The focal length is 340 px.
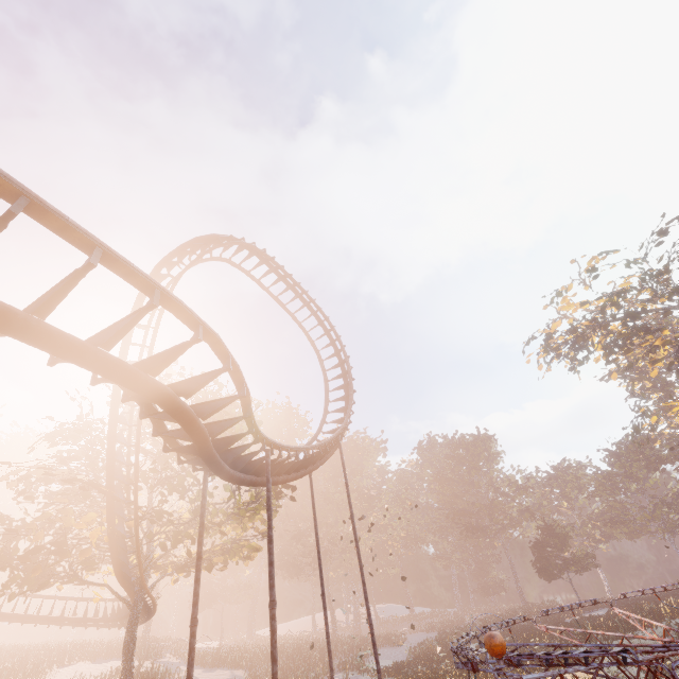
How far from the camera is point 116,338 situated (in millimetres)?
5188

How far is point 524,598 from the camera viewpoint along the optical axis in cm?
5203

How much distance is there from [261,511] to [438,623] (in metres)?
52.2

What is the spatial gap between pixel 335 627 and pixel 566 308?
5508 cm

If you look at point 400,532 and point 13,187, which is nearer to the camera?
point 13,187

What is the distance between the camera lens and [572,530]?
4222 centimetres

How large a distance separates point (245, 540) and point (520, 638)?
25.2 meters

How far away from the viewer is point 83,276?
4.55 meters

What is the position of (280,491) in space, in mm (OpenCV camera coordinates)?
(-3661, 9466, 21109)

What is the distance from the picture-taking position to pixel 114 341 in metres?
5.19

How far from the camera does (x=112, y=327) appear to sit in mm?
5305

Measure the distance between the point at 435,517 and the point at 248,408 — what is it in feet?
267

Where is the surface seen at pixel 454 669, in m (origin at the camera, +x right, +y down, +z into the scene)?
(7.92, 22.74, 23.36)

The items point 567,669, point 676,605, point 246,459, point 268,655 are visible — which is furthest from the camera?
point 268,655

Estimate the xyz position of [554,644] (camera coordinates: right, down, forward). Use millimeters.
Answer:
(5151, 7314, 8141)

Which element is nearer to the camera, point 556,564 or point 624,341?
point 624,341

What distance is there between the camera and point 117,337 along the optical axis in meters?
5.19

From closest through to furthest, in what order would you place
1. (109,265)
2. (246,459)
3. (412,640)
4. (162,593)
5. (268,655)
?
(109,265) < (246,459) < (268,655) < (412,640) < (162,593)

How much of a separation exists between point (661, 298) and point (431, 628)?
57.0 m

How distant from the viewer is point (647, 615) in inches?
958

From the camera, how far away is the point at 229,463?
9.42 meters

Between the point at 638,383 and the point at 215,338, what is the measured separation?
66.9 meters

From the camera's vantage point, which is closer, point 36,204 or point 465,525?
point 36,204
